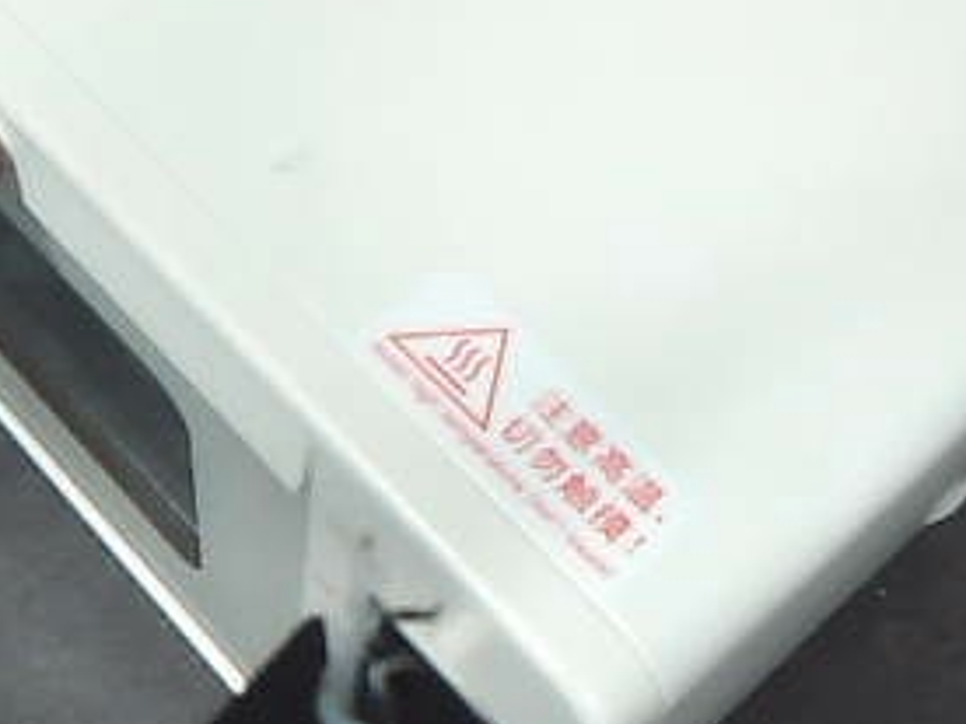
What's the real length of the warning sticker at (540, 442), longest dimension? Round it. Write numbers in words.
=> two inches
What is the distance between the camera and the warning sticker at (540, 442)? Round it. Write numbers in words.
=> nine inches
